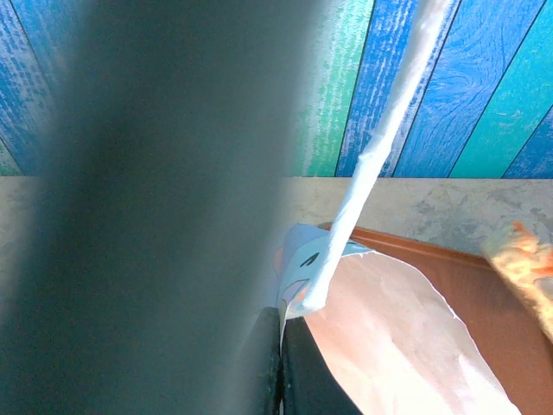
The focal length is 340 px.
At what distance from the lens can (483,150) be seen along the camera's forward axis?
51.7 centimetres

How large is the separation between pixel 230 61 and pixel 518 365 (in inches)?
17.88

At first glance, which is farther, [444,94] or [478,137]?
[478,137]

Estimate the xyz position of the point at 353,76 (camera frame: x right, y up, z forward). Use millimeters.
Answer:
(95, 165, 422)

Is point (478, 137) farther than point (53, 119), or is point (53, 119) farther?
point (478, 137)

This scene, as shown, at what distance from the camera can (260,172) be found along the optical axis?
51.2cm

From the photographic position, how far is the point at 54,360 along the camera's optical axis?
31.5 centimetres

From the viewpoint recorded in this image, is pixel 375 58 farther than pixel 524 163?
No

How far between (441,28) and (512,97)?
0.153 m

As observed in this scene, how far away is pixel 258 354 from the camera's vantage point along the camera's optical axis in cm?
6.7

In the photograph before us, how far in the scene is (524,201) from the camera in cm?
50.6

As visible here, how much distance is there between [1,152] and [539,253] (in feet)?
2.131

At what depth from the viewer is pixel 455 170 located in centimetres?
54.3

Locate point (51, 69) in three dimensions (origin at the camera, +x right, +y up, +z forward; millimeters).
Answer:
(-268, 163, 394)

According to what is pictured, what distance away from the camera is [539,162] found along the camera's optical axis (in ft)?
1.763

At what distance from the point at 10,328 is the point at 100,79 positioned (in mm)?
290

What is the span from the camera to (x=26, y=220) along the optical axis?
429 mm

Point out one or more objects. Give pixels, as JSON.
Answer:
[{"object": "white cord handle", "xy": [380, 147]}]
